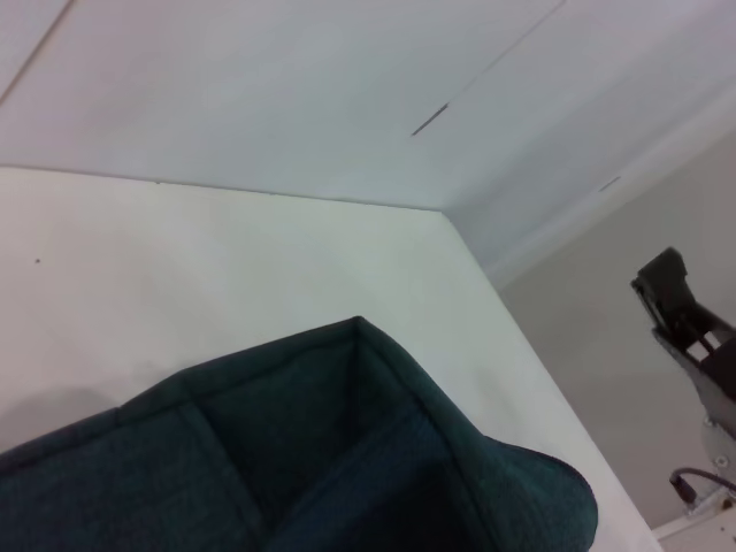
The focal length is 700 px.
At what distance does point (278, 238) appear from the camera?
1.926 feet

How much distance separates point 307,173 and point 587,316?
1.060m

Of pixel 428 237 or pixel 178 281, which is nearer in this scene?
pixel 178 281

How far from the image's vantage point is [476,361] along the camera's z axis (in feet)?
2.422

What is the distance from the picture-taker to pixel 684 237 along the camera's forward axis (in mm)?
1409

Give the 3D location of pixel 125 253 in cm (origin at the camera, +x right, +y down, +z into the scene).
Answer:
(-14.8, -1.6, 44.4)

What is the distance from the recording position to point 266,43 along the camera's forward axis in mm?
429

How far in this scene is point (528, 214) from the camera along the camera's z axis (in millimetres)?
1129

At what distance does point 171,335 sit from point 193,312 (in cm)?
3.0

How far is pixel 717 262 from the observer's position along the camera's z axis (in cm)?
138.7

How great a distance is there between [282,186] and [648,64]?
451mm

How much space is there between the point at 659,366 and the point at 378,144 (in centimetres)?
106.8

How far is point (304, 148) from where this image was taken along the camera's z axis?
1.876ft

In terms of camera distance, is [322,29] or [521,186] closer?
[322,29]

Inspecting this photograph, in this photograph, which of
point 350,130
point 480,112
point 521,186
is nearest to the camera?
point 350,130

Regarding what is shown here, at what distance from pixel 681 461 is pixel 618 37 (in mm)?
1095

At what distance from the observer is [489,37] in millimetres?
555

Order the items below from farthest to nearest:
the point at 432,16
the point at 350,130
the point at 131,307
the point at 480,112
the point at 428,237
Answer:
the point at 428,237
the point at 480,112
the point at 350,130
the point at 432,16
the point at 131,307

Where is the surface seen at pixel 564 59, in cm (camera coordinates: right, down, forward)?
(19.1, -20.7, 66.4)

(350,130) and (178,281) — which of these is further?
(350,130)

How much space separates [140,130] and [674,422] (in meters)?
1.350

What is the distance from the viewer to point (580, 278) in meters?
1.512

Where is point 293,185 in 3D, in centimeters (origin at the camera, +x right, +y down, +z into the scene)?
(-5.9, -8.4, 62.5)
